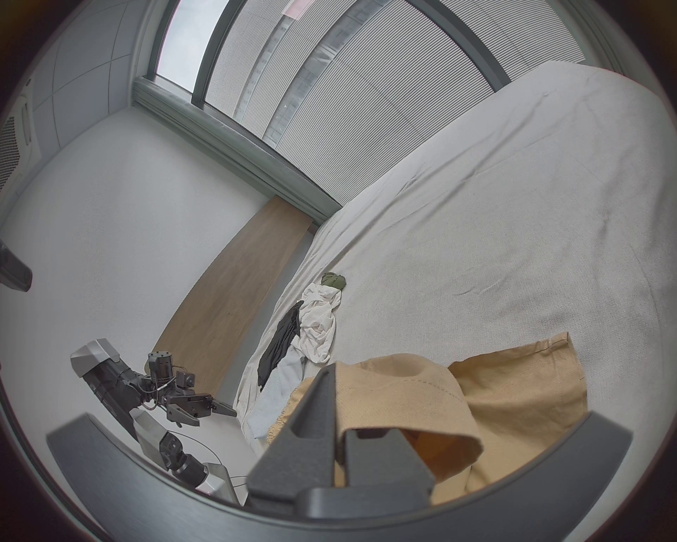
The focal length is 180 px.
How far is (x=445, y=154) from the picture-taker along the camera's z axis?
53.0 cm

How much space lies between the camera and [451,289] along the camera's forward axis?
26.5 centimetres

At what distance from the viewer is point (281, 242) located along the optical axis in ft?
4.208

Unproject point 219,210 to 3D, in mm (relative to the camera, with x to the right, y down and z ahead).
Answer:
(-861, -448, 1153)

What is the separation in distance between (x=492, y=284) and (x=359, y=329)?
27.5 cm

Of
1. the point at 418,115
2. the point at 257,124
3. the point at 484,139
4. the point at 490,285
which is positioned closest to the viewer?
the point at 490,285

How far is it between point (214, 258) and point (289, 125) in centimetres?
106.3

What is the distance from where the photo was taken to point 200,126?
0.963 meters

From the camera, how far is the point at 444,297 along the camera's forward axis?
0.269 m

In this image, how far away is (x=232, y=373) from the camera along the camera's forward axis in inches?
32.39

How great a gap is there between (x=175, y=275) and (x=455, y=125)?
1670 mm

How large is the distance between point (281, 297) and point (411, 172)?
0.945 meters

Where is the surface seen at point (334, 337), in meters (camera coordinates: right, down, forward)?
(-0.009, 0.169, 0.458)

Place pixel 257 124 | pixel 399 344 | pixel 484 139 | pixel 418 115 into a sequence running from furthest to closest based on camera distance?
pixel 257 124 > pixel 418 115 > pixel 484 139 > pixel 399 344

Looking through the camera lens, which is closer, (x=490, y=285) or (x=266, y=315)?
(x=490, y=285)

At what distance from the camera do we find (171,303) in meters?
0.780

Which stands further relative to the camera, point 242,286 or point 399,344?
point 242,286

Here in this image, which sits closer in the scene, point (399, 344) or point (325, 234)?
point (399, 344)

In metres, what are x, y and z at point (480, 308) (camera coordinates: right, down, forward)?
(0.196, 0.051, 0.207)

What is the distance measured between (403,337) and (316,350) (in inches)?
10.07

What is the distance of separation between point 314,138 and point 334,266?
3.318 ft

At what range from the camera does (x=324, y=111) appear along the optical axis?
953 mm

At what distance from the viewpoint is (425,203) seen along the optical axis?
46.1 cm
